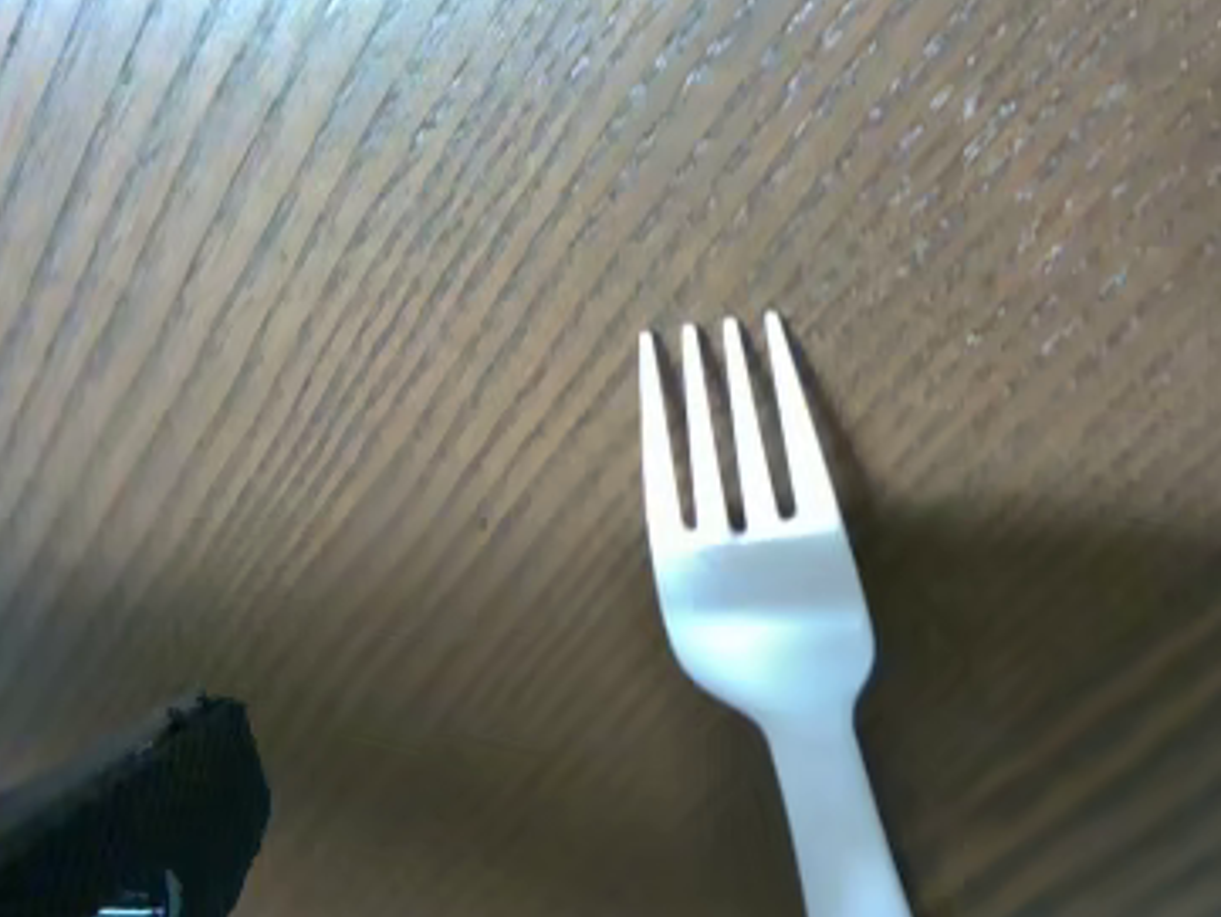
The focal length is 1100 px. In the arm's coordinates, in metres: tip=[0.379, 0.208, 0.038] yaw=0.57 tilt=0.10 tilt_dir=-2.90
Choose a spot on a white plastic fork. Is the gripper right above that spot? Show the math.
White plastic fork: at (759, 583)
Going straight down, the gripper lands at: (782, 508)
Offset right in the picture: about -0.002 m
Offset up in the picture: about -0.009 m
Picture right, in the arm's axes = (cos(yaw), sin(yaw)) = (cos(0.57), sin(0.57)) = (0.842, 0.540)
Picture up, in the arm's axes = (-sin(yaw), cos(yaw)) = (-0.540, 0.842)
Move = offset right * picture right + offset up * picture up = -0.002 * (0.842, 0.540) + (-0.009) * (-0.540, 0.842) = (0.003, -0.009) m
New position = tip + move = (0.379, 0.208) + (0.003, -0.009) = (0.382, 0.199) m
Length of the move = sqrt(0.003^2 + (-0.009)^2) = 0.009 m
Lined up (within 0.02 m)? 0.009 < 0.02, so yes
